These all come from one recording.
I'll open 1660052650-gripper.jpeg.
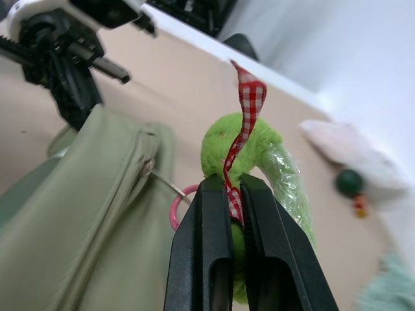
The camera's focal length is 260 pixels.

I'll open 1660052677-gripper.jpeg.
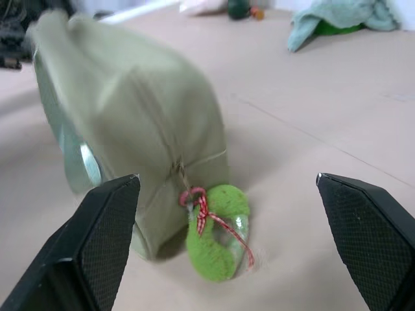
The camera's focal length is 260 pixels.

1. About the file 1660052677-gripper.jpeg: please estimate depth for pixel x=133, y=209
9.4 centimetres
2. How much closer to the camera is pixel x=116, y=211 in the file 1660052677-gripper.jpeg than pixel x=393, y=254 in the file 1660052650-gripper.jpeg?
38.9 centimetres
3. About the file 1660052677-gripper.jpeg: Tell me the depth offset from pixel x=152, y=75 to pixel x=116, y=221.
-8.1 centimetres
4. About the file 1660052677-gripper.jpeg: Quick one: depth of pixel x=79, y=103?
14.1 centimetres
